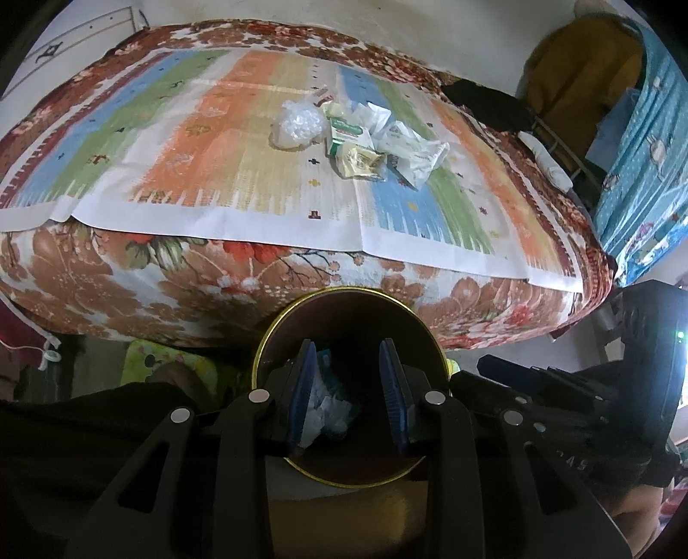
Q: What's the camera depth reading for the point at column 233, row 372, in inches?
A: 21.8
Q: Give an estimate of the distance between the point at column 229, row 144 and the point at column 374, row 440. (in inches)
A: 19.7
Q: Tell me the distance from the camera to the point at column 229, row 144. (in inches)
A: 12.3
